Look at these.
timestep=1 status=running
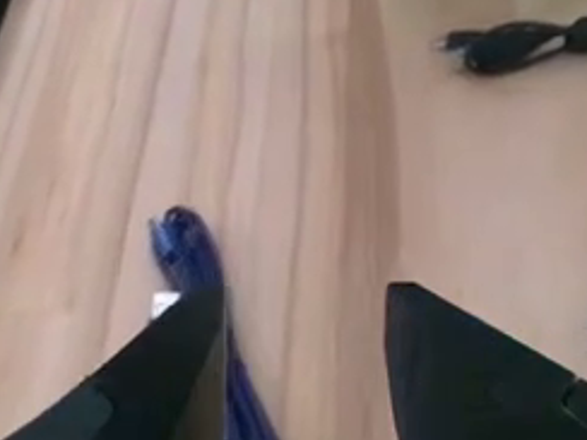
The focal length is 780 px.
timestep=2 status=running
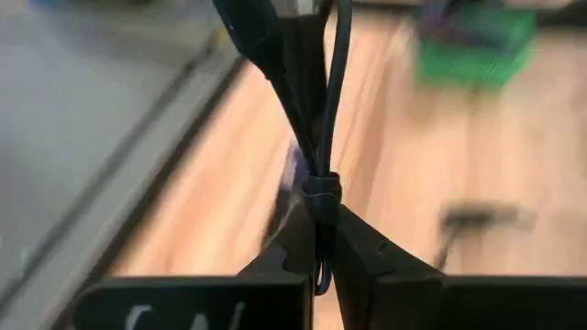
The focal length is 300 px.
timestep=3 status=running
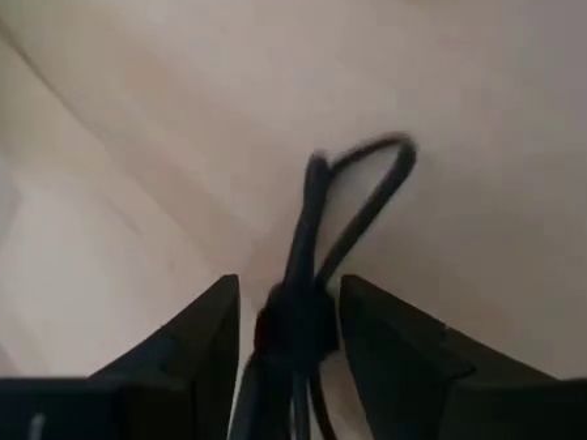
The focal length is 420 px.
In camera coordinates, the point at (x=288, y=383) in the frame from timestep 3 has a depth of 12 centimetres.
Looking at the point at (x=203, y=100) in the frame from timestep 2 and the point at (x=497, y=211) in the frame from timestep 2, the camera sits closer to the point at (x=497, y=211) in the frame from timestep 2.
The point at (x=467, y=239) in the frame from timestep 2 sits 34 centimetres from the camera.
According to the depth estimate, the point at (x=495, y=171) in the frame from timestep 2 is 38 centimetres from the camera.
